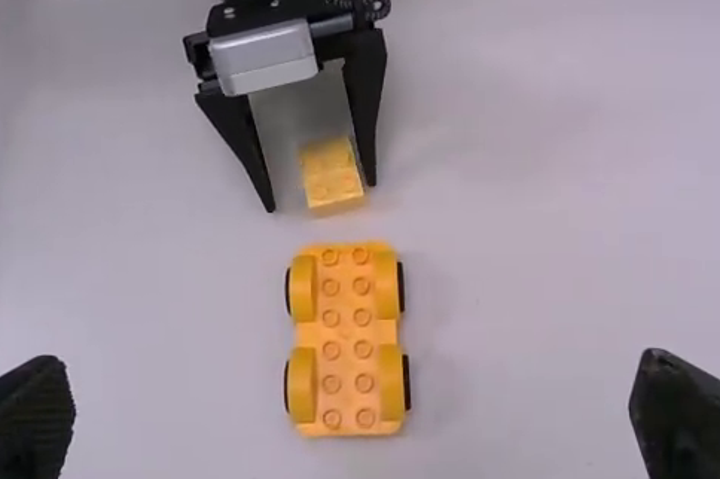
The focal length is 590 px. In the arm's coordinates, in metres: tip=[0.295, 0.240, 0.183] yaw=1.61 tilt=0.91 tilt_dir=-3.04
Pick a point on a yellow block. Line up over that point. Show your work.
Yellow block: at (348, 377)
Spot straight below the gripper: (385, 429)
Gap right in the picture ≈ -0.016 m
Gap up in the picture ≈ 0.024 m
Picture right, in the arm's axes = (cos(yaw), sin(yaw)) = (cos(1.61), sin(1.61)) = (-0.039, 0.999)
Picture up, in the arm's axes = (-sin(yaw), cos(yaw)) = (-0.999, -0.039)
Move = gap right × picture right + gap up × picture up = -0.016 × (-0.039, 0.999) + 0.024 × (-0.999, -0.039) = (-0.023, -0.017) m
Target = tip + move = (0.295, 0.240) + (-0.023, -0.017) = (0.272, 0.223) m
Length of the move = √((-0.023)² + (-0.017)²) = 0.029 m
Already lined up (within 0.02 m)? 0.029 ≥ 0.02, so no
